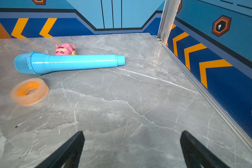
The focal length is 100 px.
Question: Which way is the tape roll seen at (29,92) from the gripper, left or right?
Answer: left

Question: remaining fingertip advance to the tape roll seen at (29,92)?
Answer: 10.6 centimeters

